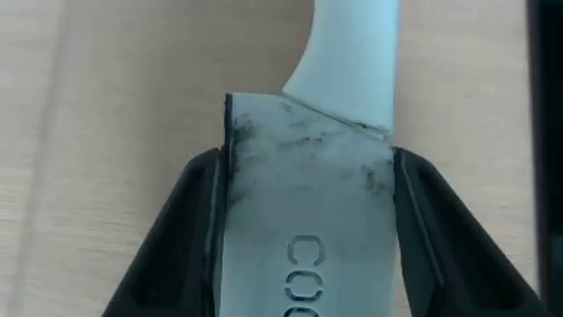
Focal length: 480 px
the spot at pixel column 484, row 152 depth estimate (meters) = 0.235
closest to lens, the spot at pixel column 157, row 22 or the spot at pixel column 364, row 209 = spot at pixel column 364, row 209
depth at the spot at pixel column 372, row 308 (meters) = 0.129
measured distance the spot at pixel column 372, row 308 to the spot at pixel column 364, row 209 (meters) = 0.028
additional distance the spot at pixel column 154, row 91 beyond the spot at pixel column 269, row 111 (meters) = 0.091
depth at the spot at pixel column 556, row 13 (meters) = 0.251
the spot at pixel column 556, row 13 / the spot at pixel column 269, row 111 distance (meters) = 0.189
